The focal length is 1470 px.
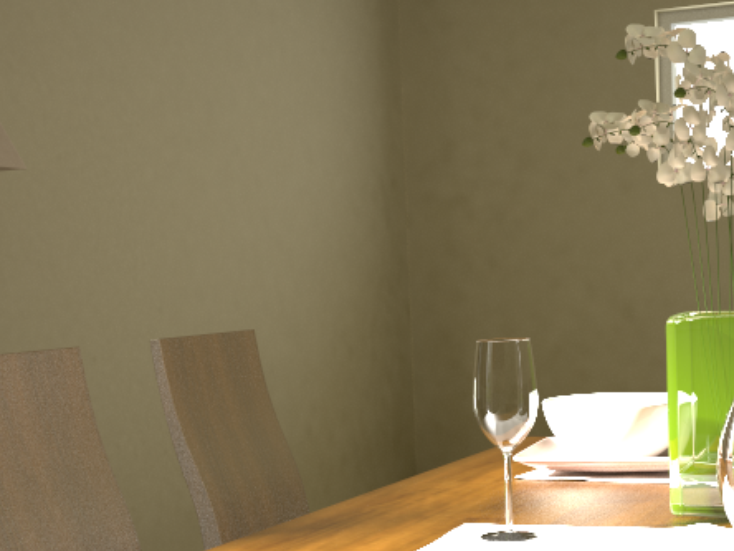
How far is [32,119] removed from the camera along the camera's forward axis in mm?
5002

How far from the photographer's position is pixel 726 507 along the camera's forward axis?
147 centimetres

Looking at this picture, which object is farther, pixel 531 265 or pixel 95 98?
pixel 531 265

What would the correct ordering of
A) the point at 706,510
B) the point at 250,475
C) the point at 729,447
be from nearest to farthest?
1. the point at 729,447
2. the point at 706,510
3. the point at 250,475

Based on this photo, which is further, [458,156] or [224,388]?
[458,156]

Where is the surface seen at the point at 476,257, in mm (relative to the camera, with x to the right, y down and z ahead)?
(581, -93, 7755)

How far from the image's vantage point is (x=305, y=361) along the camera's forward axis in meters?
6.76

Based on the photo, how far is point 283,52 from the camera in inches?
263

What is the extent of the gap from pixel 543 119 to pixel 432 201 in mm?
731

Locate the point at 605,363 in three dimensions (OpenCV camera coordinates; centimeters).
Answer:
(122, 45, 747)

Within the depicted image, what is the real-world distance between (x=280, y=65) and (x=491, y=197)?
5.17ft

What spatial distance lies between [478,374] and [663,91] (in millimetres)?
6003

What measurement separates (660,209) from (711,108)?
5651 millimetres

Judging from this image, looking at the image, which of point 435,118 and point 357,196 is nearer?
point 357,196

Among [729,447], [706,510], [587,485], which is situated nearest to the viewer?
[729,447]

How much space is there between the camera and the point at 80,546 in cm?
205

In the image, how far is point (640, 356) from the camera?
7395 millimetres

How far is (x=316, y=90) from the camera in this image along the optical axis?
6.98 meters

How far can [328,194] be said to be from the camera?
7.05 m

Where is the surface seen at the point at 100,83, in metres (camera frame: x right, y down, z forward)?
(-0.96, -0.68, 5.37)

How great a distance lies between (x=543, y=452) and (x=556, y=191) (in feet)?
17.6

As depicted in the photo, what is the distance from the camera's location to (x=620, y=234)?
7.43 meters

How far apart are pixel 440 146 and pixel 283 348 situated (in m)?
1.79
